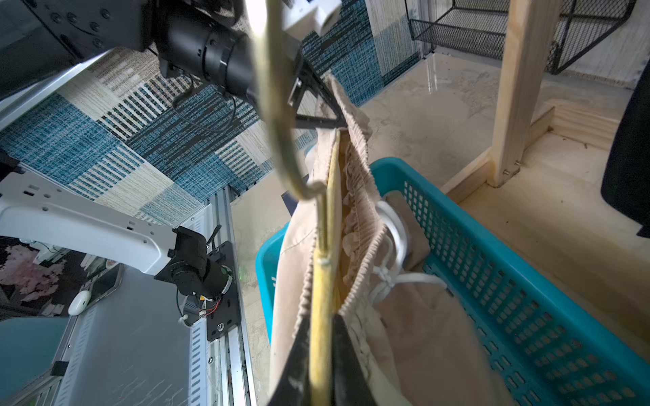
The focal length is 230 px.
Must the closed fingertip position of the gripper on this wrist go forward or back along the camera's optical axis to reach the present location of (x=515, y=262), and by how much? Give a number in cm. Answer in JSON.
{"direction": "forward", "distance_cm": 11.5}

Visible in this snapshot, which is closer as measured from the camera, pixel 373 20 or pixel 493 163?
pixel 493 163

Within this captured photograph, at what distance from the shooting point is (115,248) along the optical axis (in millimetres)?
326

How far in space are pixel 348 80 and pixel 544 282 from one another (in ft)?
2.085

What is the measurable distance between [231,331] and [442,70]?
738 mm

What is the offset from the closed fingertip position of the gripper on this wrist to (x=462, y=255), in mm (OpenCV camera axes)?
(169, 10, 179)

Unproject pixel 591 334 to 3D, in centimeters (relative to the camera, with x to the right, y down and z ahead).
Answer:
(19.9, 9.2, 16.8)

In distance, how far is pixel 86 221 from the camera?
11.69 inches

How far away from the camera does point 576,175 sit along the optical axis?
318mm

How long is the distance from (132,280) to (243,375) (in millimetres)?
499

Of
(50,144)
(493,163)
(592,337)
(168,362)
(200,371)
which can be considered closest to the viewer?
(592,337)

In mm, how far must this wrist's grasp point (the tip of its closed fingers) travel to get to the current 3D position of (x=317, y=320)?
26

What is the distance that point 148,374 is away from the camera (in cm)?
45.1

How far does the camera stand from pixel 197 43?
0.712 feet

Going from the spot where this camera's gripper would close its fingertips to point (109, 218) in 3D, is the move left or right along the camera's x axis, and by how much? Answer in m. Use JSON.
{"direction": "left", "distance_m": 0.299}

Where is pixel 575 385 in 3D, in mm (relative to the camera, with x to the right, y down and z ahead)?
(220, 149, 198)

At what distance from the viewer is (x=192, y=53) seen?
0.221 m

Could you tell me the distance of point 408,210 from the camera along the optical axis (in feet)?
1.123

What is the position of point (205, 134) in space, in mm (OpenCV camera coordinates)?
(-313, -168, 617)

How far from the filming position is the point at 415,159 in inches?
18.20

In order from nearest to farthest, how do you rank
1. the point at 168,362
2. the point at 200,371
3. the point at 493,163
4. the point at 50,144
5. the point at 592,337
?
1. the point at 592,337
2. the point at 493,163
3. the point at 200,371
4. the point at 168,362
5. the point at 50,144

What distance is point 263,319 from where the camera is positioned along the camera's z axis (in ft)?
1.361

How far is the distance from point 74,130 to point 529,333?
851mm

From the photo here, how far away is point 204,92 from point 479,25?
646 millimetres

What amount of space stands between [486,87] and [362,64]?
12.88 inches

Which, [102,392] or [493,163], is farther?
[102,392]

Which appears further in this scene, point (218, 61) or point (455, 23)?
point (455, 23)
